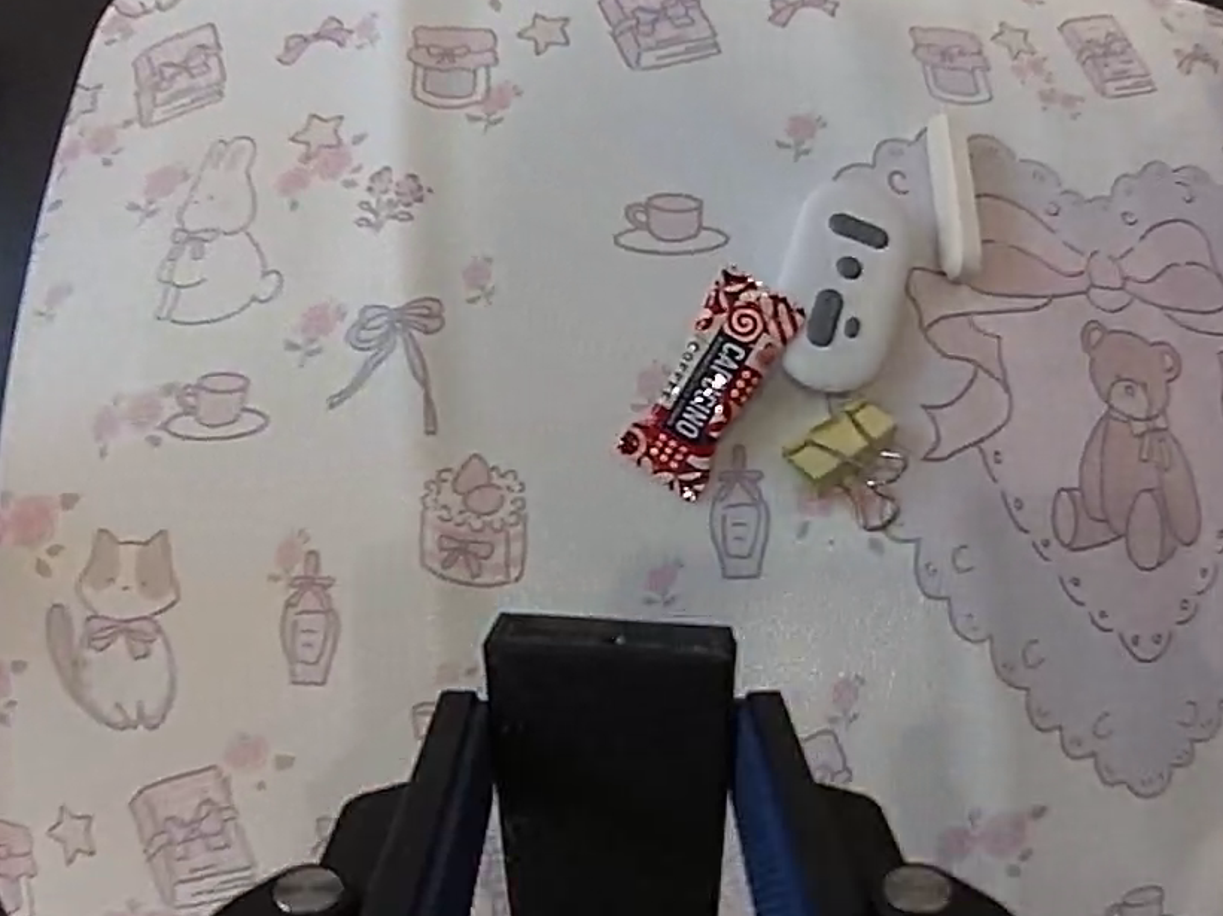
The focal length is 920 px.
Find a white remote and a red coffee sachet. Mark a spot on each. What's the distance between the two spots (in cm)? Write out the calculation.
White remote: at (839, 292), depth ≈ 26.8 cm
Red coffee sachet: at (708, 382), depth ≈ 26.2 cm
Gap in the image plane ≈ 5.0 cm
Depth gap = 26.8 − 26.2 = 0.6 cm
Total distance = √(gap in the image plane² + depth gap²) = √(5.0² + 0.6²) = 5.0 cm
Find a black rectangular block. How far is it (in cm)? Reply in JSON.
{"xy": [610, 791], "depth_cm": 12.2}
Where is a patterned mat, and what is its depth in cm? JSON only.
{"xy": [323, 119], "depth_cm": 29.2}
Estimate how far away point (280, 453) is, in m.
0.27
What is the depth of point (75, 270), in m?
0.28
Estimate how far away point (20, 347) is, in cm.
27.3
